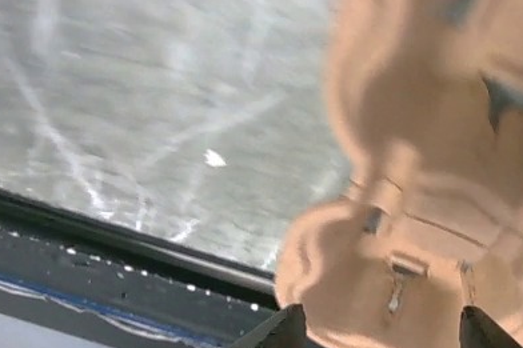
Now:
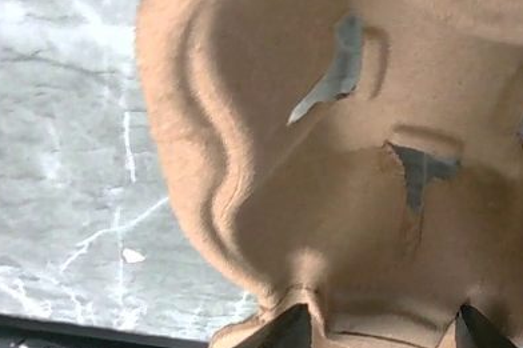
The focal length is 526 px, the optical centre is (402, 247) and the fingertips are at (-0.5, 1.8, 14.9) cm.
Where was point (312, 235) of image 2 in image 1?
[409, 130]
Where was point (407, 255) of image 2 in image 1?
[482, 159]
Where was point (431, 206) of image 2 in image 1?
[505, 127]
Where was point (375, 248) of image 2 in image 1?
[457, 148]
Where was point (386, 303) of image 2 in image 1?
[459, 192]
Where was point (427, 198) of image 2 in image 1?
[503, 120]
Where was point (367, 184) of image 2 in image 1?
[457, 101]
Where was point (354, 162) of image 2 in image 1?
[448, 85]
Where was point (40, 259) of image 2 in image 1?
[128, 152]
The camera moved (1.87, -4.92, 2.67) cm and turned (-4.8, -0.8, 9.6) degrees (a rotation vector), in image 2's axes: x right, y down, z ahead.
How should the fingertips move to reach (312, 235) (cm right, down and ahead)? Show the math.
Match in image 1: (409, 130)
Lens distortion: small
Without the rotation = (409, 130) rotated by (4.8, 0.8, -9.6) degrees = (393, 83)
Parallax in y = 83 - 235 = -152 px
Pixels from centre = 83 - 247 = -164 px
Depth = (focal length · move down - pixels from centre · move ahead) / parallax = (526 · (-4.92) - (-164) · 2.67) / (-152) = (-2587.92 - (-437.88)) / (-152) = -2150.04 / (-152) = 14.1 cm
Right of the camera = (x - centre x) · depth / focal length = (312 - 402) · 14.1 / 526 = -2.4 cm
Down from the camera = (y - centre y) · depth / focal length = (235 - 247) · 14.1 / 526 = -0.3 cm
From the fingertips = (right, down, depth) - fingertips = (-2.4, -0.3, 14.1) - (-0.5, 1.8, 14.9) = (-1.9, -2.1, -0.8) cm
Between the fingers? no
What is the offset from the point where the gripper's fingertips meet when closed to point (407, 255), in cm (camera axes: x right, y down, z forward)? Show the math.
Match in image 1: (482, 159)
Lens distortion: small
Without the rotation = (482, 159) rotated by (4.8, 0.8, -9.6) degrees = (471, 100)
Parallax in y = 100 - 255 = -155 px
Pixels from centre = 100 - 247 = -147 px
Depth = (focal length · move down - pixels from centre · move ahead) / parallax = (526 · (-4.92) - (-147) · 2.67) / (-155) = (-2587.92 - (-392.49)) / (-155) = -2195.43 / (-155) = 14.2 cm
Right of the camera = (x - centre x) · depth / focal length = (407 - 402) · 14.2 / 526 = 0.1 cm
Down from the camera = (y - centre y) · depth / focal length = (255 - 247) · 14.2 / 526 = 0.2 cm
From the fingertips = (right, down, depth) - fingertips = (0.1, 0.2, 14.2) - (-0.5, 1.8, 14.9) = (0.6, -1.6, -0.7) cm
Between the fingers? maybe
